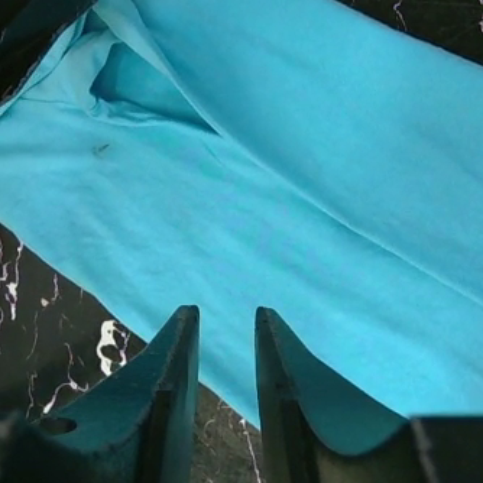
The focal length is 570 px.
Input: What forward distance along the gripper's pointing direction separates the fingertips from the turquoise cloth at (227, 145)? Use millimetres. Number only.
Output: 144
